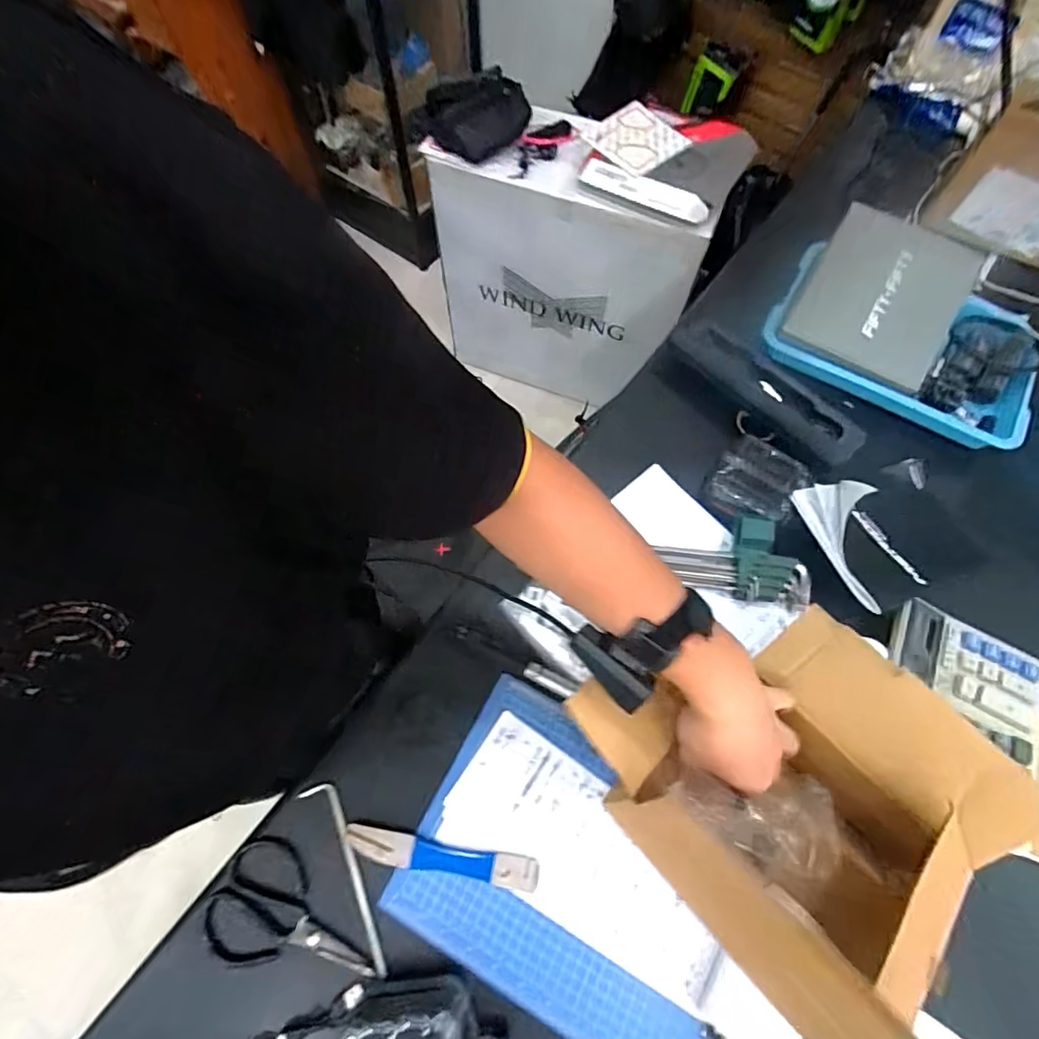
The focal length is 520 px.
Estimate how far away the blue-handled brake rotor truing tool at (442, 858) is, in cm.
46.2
